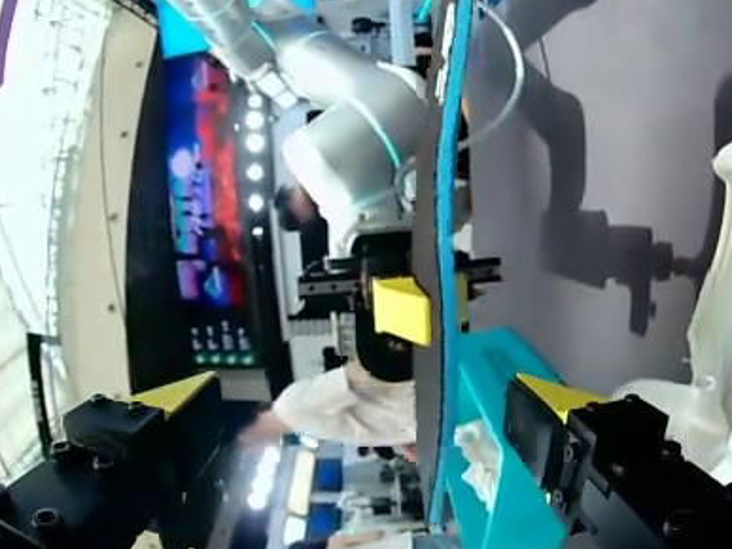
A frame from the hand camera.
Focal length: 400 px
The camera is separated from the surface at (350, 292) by 26.1 centimetres.
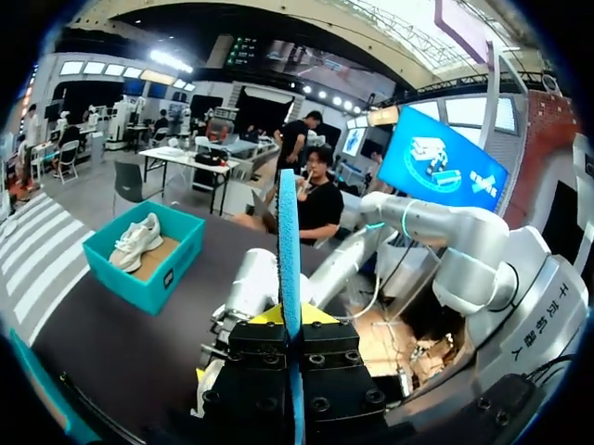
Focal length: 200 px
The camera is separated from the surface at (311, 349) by 7.2 centimetres.
